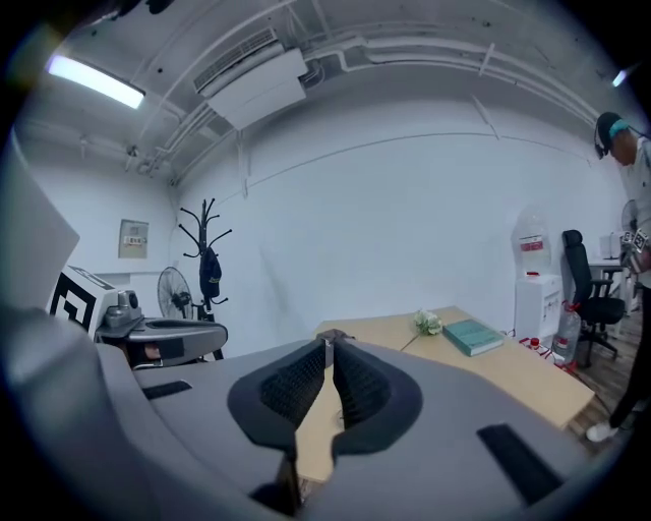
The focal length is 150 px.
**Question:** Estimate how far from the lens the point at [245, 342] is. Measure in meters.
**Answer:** Relative to the camera, the point at [245, 342] sits at a depth of 1.59 meters.

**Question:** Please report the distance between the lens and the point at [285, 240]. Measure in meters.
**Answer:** The depth at the point at [285, 240] is 1.45 meters.

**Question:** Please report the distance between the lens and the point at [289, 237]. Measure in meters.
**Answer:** Looking through the camera, the point at [289, 237] is about 1.44 meters away.

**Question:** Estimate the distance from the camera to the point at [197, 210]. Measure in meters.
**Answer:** The camera's distance to the point at [197, 210] comes out to 1.95 meters.

